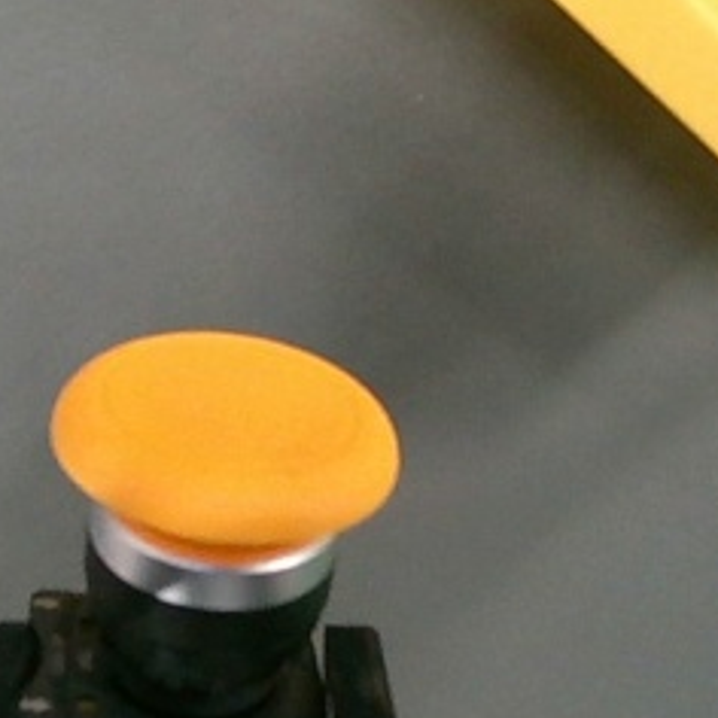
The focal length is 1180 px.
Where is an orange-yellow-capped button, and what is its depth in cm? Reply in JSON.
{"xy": [217, 439], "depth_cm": 13.1}
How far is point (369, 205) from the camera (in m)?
0.218
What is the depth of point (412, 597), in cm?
25.7
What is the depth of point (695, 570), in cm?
26.0
